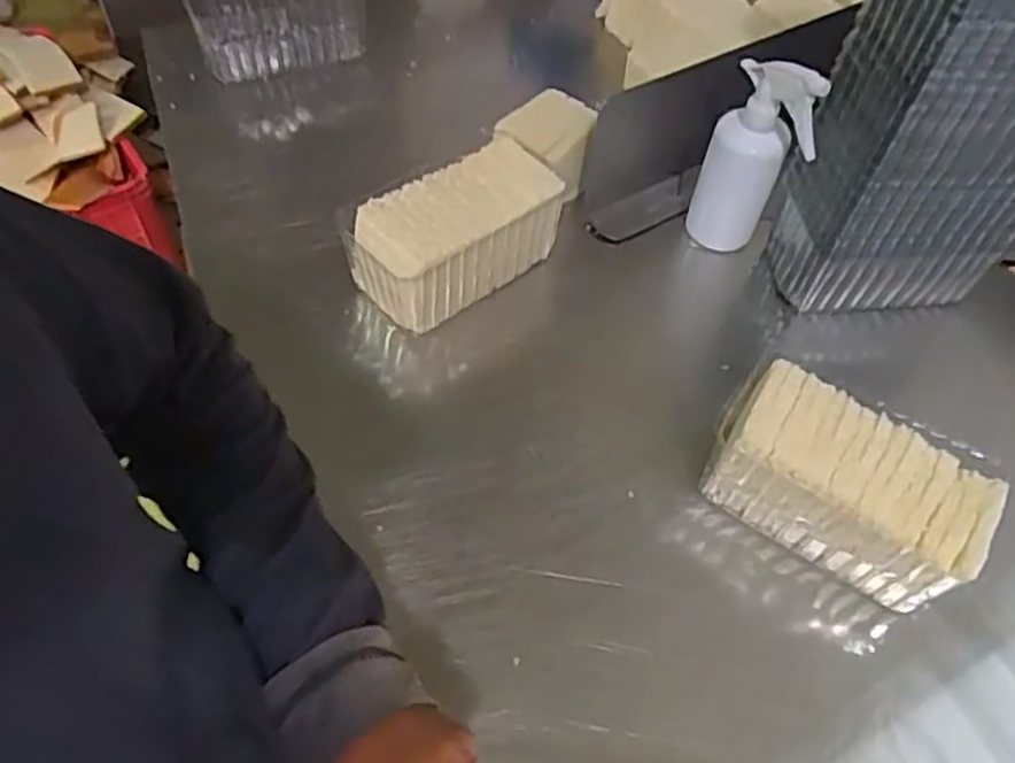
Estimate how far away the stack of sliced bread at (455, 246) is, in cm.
77.7
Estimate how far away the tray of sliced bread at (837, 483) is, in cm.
63.5
